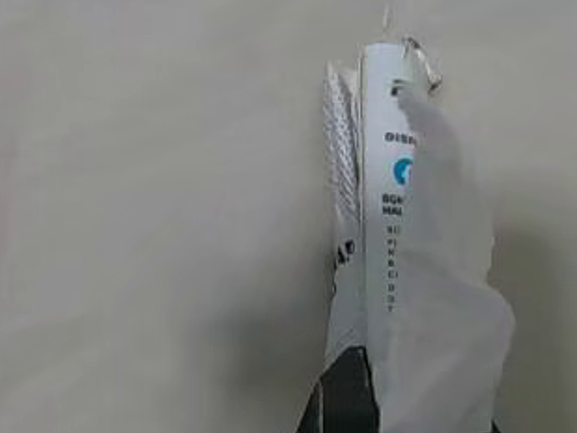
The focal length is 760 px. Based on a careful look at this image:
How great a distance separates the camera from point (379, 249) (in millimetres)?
110

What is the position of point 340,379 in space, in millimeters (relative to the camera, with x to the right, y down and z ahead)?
(6, 20, 90)

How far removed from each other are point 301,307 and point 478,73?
49 millimetres

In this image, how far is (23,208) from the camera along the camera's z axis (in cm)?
13.8

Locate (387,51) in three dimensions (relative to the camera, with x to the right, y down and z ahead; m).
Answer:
(0.017, -0.028, 0.130)

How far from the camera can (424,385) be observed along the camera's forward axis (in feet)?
0.252

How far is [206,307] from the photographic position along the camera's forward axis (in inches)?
4.75

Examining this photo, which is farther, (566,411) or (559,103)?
(559,103)

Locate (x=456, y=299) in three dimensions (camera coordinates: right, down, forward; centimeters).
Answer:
(1.9, 1.0, 8.6)

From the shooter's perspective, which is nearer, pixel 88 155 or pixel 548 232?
pixel 548 232

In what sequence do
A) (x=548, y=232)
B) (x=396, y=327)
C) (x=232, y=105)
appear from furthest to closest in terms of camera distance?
(x=232, y=105), (x=548, y=232), (x=396, y=327)

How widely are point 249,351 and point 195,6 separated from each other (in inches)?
2.71

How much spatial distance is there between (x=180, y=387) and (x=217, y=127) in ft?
0.150

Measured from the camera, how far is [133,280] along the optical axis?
12.6 cm

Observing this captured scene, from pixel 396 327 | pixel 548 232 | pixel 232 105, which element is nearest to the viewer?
pixel 396 327

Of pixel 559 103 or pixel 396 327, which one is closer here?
pixel 396 327

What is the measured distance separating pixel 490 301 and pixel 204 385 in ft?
0.163

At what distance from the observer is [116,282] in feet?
0.416

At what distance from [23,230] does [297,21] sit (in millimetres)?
62

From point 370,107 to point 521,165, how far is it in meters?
0.026

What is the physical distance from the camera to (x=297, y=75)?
0.135m

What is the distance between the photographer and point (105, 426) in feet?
0.382

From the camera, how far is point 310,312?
115 millimetres
